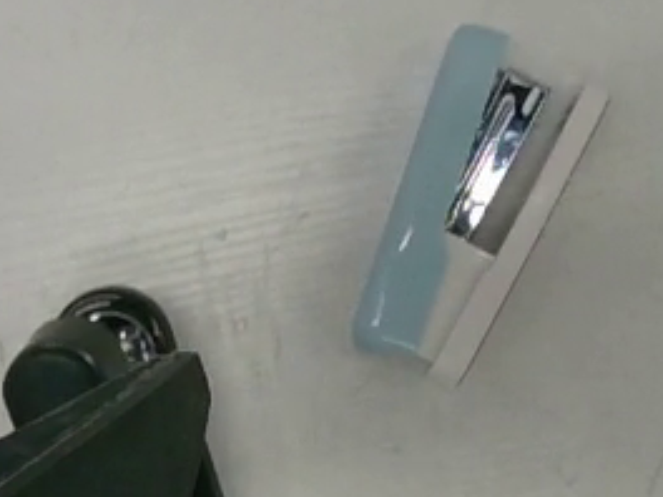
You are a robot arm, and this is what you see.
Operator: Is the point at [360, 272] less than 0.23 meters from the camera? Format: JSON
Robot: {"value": false}
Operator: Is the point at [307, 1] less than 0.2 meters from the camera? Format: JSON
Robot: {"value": false}
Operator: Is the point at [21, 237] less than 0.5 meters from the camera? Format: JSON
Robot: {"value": true}
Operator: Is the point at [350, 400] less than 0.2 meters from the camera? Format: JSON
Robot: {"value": false}
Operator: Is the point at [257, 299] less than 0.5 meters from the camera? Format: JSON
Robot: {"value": true}
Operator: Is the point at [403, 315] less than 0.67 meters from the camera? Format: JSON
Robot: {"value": true}
